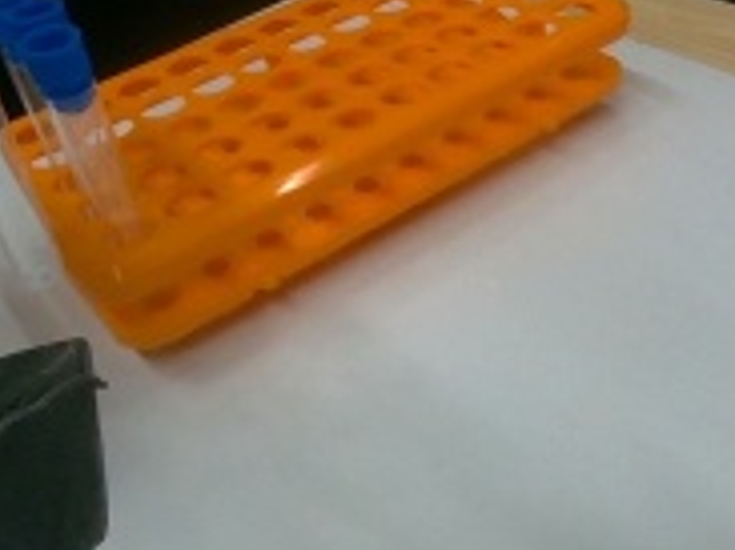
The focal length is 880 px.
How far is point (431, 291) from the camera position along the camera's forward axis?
0.314 metres

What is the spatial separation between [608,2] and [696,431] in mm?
194

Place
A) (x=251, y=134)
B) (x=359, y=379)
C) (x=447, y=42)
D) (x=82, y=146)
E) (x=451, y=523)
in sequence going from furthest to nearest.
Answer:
(x=447, y=42), (x=251, y=134), (x=359, y=379), (x=82, y=146), (x=451, y=523)

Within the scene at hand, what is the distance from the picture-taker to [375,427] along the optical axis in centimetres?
27.1

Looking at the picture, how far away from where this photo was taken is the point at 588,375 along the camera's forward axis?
0.272 meters

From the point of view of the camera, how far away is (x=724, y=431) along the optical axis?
246 mm

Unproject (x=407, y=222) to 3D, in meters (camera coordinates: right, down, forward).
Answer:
(0.017, -0.020, 0.348)

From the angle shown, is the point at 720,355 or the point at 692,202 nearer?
the point at 720,355

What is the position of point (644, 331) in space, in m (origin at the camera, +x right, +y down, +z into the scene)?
(0.092, 0.019, 0.282)

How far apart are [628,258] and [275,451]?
14.3 centimetres

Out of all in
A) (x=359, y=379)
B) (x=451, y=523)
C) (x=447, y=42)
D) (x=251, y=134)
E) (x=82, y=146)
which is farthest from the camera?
(x=447, y=42)

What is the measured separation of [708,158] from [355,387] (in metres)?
0.177

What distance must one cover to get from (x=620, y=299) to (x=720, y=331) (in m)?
0.035

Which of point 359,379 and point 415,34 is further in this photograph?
point 415,34

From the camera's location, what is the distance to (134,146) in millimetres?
333

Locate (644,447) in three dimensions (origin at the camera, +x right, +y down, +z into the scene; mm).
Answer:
(81, 50, 247)

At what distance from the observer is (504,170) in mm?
364

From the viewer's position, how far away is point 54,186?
12.49 inches

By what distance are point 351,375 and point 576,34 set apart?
0.166 meters

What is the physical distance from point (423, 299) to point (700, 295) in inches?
3.77

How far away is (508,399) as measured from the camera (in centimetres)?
27.0

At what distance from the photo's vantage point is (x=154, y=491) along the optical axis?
0.875ft

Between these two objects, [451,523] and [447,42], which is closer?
[451,523]
